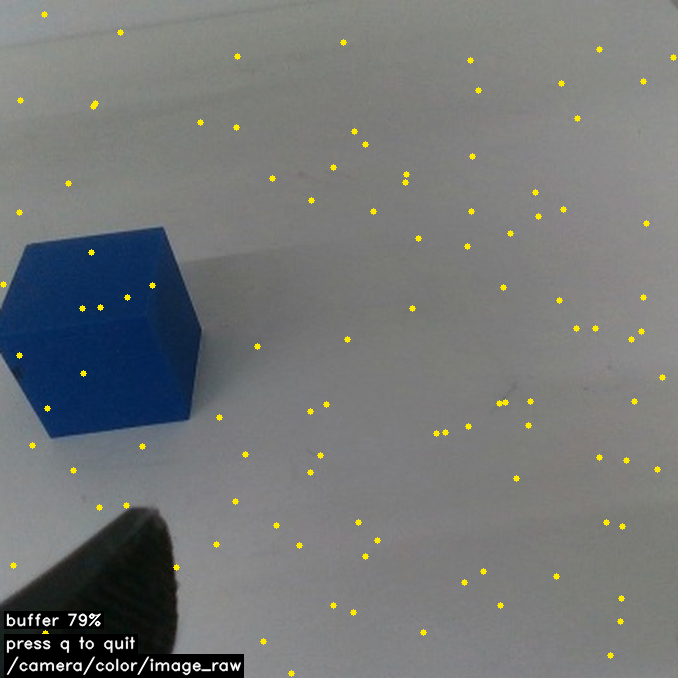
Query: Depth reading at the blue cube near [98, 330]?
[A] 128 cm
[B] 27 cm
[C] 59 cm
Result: [B] 27 cm
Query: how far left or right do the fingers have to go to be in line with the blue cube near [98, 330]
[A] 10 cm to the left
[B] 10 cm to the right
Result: [A] 10 cm to the left
